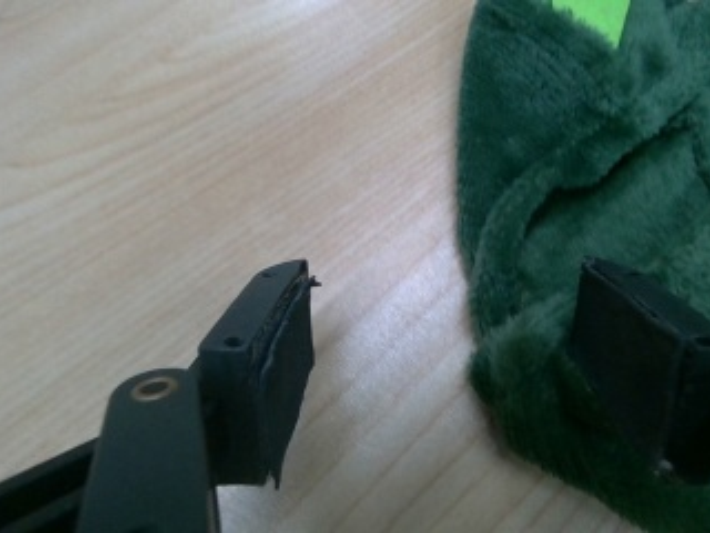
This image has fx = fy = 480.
Input: Depth-wise, which is further back, the spot at pixel (469, 92) or the spot at pixel (214, 116)? Answer in a sentence.
Output: The spot at pixel (214, 116) is farther.
Input: Depth-wise, which is further back, the spot at pixel (149, 307) or the spot at pixel (653, 41)? Answer in a sentence.
Output: The spot at pixel (149, 307) is farther.
Input: What's the distance to the spot at pixel (402, 256) from the camera position? Tell me briefly.
Output: Around 126 millimetres.
Input: How far is the spot at pixel (214, 116) to the spot at pixel (16, 172)? Tell me briefly.
Output: Best guess: 57 millimetres.
Input: Let me know the depth of the spot at pixel (16, 172). Answer in a sentence.
Output: The depth is 143 millimetres.
Input: depth of the spot at pixel (163, 216)
Tell me briefly.
Output: Maybe 135 millimetres.
